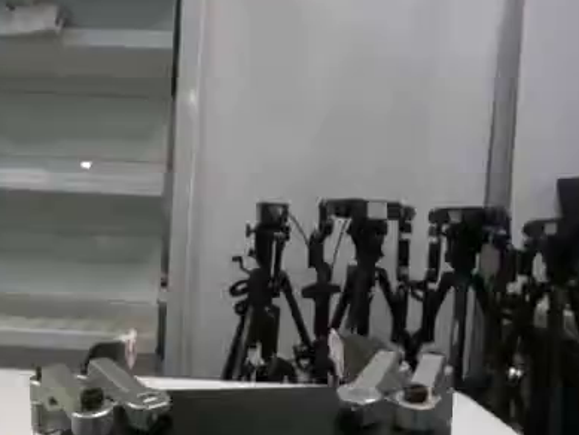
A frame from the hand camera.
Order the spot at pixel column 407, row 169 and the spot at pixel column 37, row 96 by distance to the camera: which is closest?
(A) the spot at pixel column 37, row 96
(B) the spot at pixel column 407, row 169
(A) the spot at pixel column 37, row 96
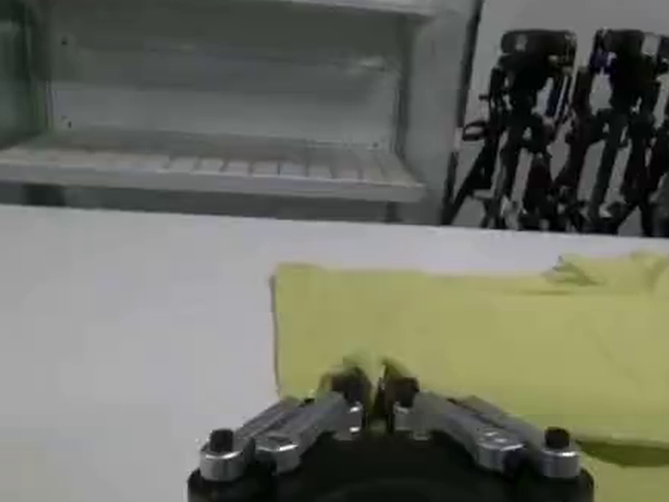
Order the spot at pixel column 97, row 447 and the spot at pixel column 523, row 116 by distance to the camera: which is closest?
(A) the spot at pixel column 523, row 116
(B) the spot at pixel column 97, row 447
(B) the spot at pixel column 97, row 447
